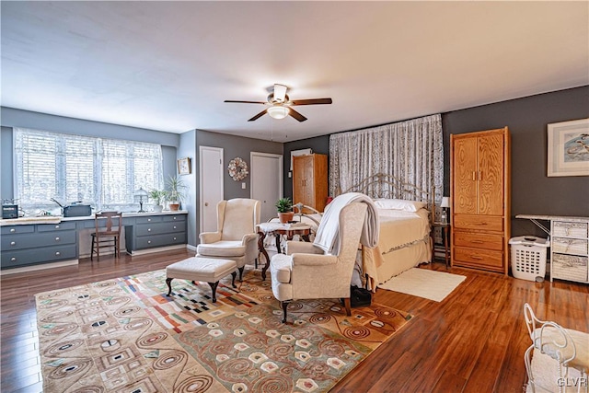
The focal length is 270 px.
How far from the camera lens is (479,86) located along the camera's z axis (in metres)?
3.54

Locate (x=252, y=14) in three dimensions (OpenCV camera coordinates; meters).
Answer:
(-0.32, -1.39, 2.06)

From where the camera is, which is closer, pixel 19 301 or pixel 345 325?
pixel 345 325

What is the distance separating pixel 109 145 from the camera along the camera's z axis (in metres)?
5.53

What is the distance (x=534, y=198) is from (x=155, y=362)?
504cm

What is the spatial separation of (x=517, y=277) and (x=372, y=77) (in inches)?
132

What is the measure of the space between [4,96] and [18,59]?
1671mm

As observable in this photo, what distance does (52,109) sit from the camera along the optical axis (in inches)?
173

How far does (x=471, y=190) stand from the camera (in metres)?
4.10

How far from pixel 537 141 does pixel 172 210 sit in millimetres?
6641

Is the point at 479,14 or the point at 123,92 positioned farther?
the point at 123,92

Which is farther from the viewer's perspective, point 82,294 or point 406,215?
point 406,215

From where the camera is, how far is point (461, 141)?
418cm

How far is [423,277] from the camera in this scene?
12.5ft

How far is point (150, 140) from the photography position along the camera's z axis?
19.4 feet

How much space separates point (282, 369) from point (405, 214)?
330 cm

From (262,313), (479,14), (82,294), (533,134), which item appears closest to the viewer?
(479,14)

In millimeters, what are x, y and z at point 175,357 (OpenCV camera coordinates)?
(-890, 1202, 2023)

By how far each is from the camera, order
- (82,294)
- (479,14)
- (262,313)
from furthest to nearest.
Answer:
(82,294) → (262,313) → (479,14)

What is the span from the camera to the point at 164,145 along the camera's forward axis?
20.6ft

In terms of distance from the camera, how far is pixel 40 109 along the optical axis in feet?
14.4

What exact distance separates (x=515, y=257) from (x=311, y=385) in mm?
3604

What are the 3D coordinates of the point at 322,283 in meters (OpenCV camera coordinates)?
(0.27, 0.83, 2.60)
